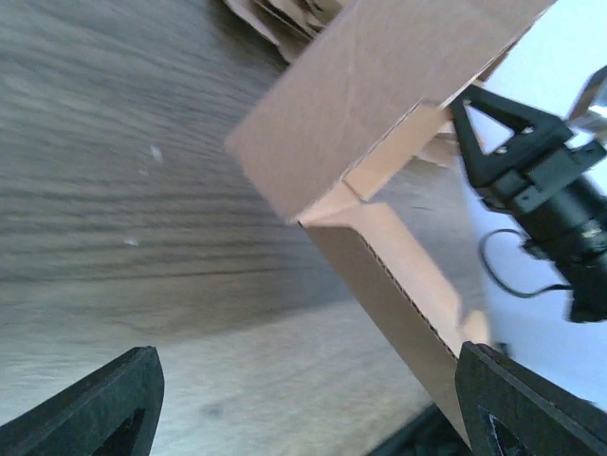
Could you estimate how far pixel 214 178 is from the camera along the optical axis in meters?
0.282

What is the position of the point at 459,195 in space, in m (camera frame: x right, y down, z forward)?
(0.281, -0.066, 0.683)

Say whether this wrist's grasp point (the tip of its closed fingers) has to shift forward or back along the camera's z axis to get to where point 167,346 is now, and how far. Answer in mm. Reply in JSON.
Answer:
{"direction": "forward", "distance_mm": 133}

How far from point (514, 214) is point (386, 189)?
23.4 centimetres

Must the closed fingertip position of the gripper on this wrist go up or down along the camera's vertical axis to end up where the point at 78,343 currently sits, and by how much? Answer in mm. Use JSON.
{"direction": "down", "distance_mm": 24}

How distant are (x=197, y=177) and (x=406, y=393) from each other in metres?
0.325

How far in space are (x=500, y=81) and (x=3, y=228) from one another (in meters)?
0.813

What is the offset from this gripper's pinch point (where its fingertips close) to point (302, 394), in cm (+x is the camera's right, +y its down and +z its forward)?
(-0.5, 9.8, 20.5)

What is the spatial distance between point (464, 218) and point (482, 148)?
0.433 meters

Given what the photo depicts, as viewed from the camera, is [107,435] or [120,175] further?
[120,175]

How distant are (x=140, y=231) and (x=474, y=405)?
208 mm

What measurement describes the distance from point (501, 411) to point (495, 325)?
73.8 centimetres

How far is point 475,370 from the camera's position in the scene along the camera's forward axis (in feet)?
0.278

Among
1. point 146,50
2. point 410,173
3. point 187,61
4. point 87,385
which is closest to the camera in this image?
point 87,385

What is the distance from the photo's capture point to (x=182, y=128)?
270mm

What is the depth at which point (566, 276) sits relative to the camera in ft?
0.903

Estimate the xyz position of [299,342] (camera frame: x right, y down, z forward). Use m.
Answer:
(-0.007, 0.093, 0.310)

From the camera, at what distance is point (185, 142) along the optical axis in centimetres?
26.9

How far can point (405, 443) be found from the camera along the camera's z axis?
15.28 inches

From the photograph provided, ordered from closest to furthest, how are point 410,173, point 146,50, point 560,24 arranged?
point 146,50, point 410,173, point 560,24

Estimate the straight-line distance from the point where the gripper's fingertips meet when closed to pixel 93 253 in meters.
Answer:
0.167

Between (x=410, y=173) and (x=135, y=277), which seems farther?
(x=410, y=173)

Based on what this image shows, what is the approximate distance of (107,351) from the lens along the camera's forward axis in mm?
203

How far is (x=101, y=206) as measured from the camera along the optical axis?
21.6 cm

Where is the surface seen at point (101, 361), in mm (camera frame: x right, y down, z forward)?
(-111, 70, 199)

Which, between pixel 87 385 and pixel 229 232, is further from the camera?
pixel 229 232

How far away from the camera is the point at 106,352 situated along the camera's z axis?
7.95 inches
